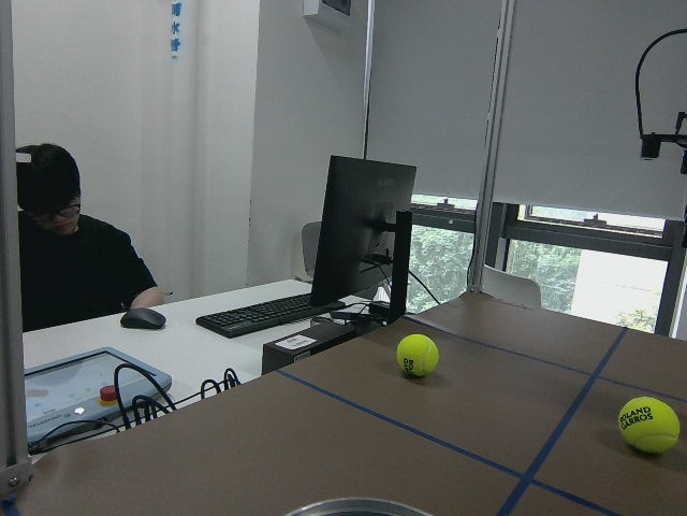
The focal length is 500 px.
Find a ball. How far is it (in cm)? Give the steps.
Pixel: (649, 425)
Edges: (648, 397), (648, 452)
Apparent size = 452 − 397 = 55 px
Real size ≈ 6.7 cm
Depth = focal length × real size ÷ apparent size = 500 × 6.7 ÷ 55 = 60.9 cm
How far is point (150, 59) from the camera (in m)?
2.409
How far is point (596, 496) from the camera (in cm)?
54.1
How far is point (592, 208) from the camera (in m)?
2.419
